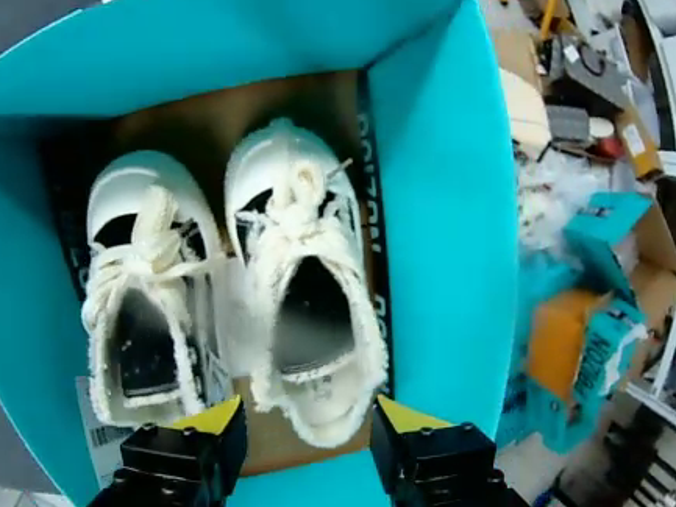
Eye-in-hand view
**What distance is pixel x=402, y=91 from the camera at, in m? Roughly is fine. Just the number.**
0.20

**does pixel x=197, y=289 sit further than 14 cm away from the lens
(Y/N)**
Y

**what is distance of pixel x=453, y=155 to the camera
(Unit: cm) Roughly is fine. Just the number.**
17

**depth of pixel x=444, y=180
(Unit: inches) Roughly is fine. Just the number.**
7

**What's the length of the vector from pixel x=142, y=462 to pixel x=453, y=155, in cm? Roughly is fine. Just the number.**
19

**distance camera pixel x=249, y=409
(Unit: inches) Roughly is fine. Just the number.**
11

